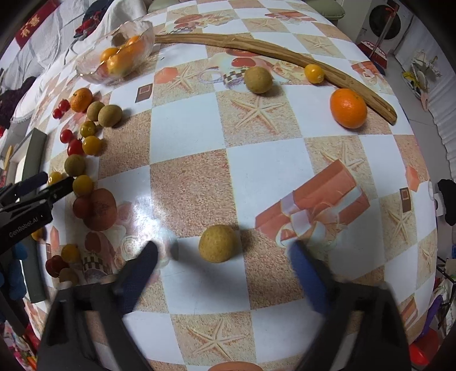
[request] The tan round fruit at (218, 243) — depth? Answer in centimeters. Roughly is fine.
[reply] 10 cm.
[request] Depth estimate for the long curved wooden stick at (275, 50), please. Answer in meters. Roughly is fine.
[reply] 0.14 m.
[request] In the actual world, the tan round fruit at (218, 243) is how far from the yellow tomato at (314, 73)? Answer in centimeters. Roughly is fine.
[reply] 18 cm.
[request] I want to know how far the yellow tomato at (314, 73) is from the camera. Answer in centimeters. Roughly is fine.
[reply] 13 cm.
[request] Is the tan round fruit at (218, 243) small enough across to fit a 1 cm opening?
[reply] No.
